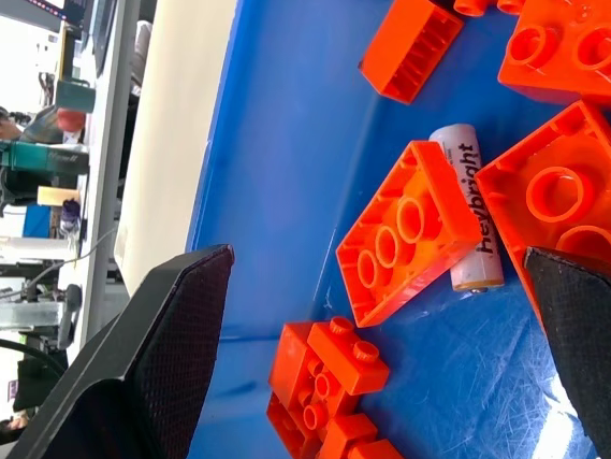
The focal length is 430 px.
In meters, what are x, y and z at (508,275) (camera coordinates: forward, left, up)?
(0.120, -0.058, -0.013)

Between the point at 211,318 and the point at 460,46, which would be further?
the point at 460,46

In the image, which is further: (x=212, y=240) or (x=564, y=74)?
(x=212, y=240)

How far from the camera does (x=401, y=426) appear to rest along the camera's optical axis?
14.8cm

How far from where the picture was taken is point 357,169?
0.183m

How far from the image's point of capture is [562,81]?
9.7cm

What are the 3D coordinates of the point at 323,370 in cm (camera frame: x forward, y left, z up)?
(16.7, -0.7, -5.6)

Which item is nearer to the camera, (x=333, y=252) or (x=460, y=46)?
(x=460, y=46)

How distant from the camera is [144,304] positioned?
71 mm

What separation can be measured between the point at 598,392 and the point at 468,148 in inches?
3.04

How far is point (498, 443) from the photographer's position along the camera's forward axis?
0.118m

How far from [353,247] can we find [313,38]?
0.264 ft

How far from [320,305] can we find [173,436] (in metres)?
0.130

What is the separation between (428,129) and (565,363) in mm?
96

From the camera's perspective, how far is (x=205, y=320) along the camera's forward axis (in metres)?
0.084

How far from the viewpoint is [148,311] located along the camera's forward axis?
6.9cm

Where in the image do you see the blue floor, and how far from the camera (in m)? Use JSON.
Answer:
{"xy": [265, 135], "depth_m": 0.165}

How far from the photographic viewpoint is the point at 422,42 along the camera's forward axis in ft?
0.479

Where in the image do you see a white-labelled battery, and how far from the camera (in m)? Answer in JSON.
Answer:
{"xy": [475, 205], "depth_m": 0.121}
